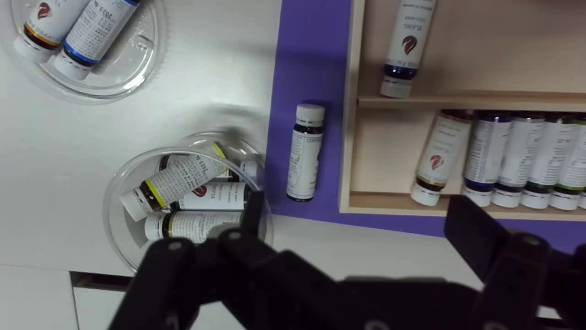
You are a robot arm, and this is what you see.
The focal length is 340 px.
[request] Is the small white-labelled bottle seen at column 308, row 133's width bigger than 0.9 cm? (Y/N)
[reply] Y.
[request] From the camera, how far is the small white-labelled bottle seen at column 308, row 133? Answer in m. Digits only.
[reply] 0.257
